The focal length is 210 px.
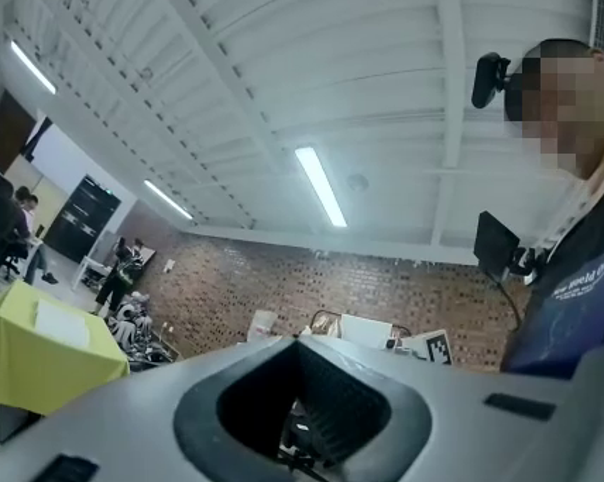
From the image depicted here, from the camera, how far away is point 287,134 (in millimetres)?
2137

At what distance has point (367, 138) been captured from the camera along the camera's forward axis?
189.2cm

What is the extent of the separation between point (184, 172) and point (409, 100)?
3.602 m

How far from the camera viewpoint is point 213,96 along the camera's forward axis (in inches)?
74.52

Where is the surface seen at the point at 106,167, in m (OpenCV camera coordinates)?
(-4.023, -1.499, 3.297)

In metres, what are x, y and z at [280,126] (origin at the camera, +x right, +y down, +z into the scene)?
(-0.223, -1.208, 2.060)

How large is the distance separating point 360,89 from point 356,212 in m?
1.713

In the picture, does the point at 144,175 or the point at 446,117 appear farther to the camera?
the point at 144,175

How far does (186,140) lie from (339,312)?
3.202 meters

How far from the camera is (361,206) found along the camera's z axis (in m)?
2.811

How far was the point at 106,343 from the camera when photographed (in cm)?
83.8

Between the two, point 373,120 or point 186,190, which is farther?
point 186,190

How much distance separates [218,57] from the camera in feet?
4.572

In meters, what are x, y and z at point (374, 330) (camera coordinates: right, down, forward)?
(0.749, 0.925, 2.076)

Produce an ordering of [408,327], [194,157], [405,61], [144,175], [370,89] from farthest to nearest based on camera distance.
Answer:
1. [144,175]
2. [194,157]
3. [408,327]
4. [370,89]
5. [405,61]

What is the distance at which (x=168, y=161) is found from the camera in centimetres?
324.3

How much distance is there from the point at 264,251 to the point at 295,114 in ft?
7.993

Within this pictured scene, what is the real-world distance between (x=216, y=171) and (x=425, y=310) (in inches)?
138.43

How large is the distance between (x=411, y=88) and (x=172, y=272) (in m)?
5.350

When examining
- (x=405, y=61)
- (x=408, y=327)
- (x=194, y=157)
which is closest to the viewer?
(x=405, y=61)

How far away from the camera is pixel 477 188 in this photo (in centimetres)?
188.4

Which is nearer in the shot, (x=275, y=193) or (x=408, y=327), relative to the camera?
(x=408, y=327)

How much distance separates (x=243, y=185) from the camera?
327.8 centimetres
